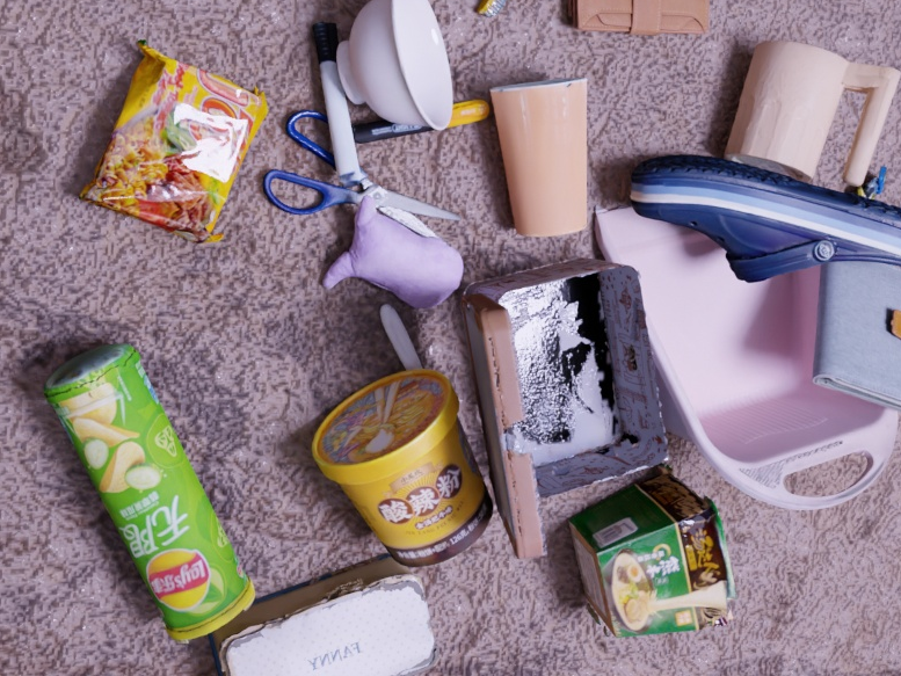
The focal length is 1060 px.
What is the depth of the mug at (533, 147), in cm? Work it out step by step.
Edges: (538, 82), (552, 236)
Actual size: about 12.6 cm
Size in pixels = sqrt((552 - 538)^2 + (236 - 82)^2) = 155 px
Depth = focal length * actual size / size in pixels = 1060 * 12.6 / 155 = 86.2 cm
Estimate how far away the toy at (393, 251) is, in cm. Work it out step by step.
Edges: (352, 235), (459, 286)
Actual size: about 9.5 cm
Size in pixels = sqrt((459 - 352)^2 + (286 - 235)^2) = 119 px
Depth = focal length * actual size / size in pixels = 1060 * 9.5 / 119 = 84.6 cm
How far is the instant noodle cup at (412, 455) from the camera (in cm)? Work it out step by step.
Edges: (365, 385), (451, 557)
Actual size: about 15.0 cm
Size in pixels = sqrt((451 - 365)^2 + (557 - 385)^2) = 192 px
Depth = focal length * actual size / size in pixels = 1060 * 15.0 / 192 = 82.8 cm
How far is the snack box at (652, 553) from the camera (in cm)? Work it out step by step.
Edges: (657, 469), (690, 630)
Actual size: about 14.1 cm
Size in pixels = sqrt((690 - 657)^2 + (630 - 469)^2) = 164 px
Depth = focal length * actual size / size in pixels = 1060 * 14.1 / 164 = 91.1 cm
